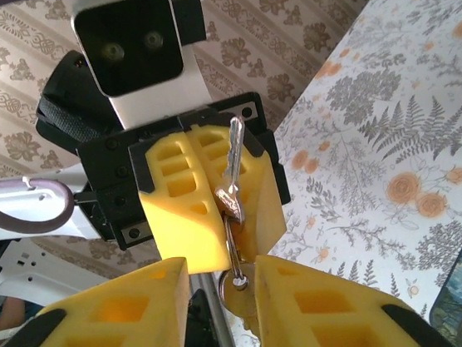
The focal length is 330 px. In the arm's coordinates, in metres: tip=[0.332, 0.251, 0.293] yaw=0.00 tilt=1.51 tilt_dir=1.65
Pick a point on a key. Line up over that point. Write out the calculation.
Key: pixel (227, 192)
Going straight down, the gripper lands at: (238, 279)
Error right in the picture ≈ 0.011 m (as if seen from straight overhead; perspective puts the point's pixel left of the landing spot)
Error up in the picture ≈ 0.020 m
Picture right, in the arm's axes = (cos(yaw), sin(yaw)) = (cos(0.00), sin(0.00)) = (1.000, 0.000)
Picture up, in the arm's axes = (-sin(yaw), cos(yaw)) = (0.000, 1.000)
Move = error right * picture right + error up * picture up = 0.011 * (1.000, 0.000) + 0.020 * (0.000, 1.000) = (0.011, 0.020) m
Goal = tip + move = (0.332, 0.251) + (0.011, 0.020) = (0.343, 0.271) m
Distance to move = sqrt(0.011^2 + 0.020^2) = 0.023 m
Lined up already (within 0.02 m)? 0.023 >= 0.02, so no
